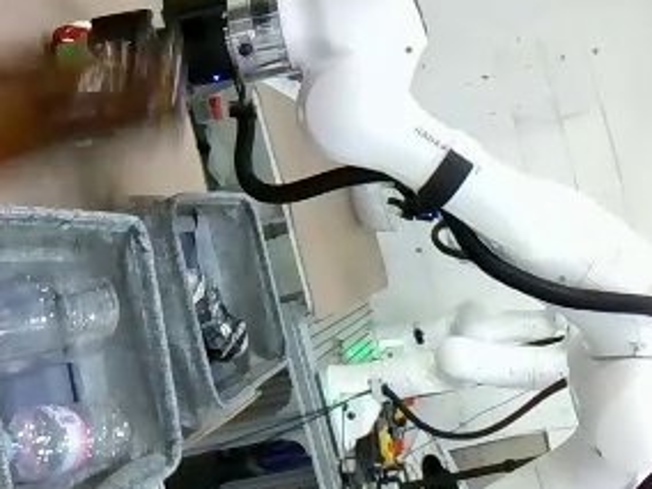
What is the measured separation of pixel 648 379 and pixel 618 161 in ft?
9.19

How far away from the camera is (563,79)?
337.8 centimetres

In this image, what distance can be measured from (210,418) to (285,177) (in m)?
1.21

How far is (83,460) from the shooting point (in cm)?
59.1

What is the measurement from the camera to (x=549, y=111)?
340.2cm

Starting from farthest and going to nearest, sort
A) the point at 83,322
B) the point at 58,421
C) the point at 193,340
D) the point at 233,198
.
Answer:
the point at 233,198
the point at 193,340
the point at 83,322
the point at 58,421

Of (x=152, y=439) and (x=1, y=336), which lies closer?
(x=1, y=336)

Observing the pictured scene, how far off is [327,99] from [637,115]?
2.93 metres

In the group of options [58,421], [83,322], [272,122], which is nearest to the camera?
[58,421]

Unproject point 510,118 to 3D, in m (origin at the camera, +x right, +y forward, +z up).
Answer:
(0.785, 3.450, 0.539)

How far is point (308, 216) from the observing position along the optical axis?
2104 millimetres

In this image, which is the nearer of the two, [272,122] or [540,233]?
[540,233]

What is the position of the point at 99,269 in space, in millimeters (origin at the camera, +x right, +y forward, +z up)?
(-195, 702, -20)

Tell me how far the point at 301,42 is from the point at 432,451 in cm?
233.0

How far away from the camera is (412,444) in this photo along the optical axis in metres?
2.67

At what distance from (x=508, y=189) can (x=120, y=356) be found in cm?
36.6

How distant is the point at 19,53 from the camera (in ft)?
2.46

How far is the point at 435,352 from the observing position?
2078mm

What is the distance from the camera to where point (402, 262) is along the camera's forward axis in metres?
3.45

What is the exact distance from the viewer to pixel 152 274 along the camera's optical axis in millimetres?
712

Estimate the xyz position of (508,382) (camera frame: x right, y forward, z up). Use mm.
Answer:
(471, 2074, -338)

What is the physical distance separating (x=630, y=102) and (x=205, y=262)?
2.75 m
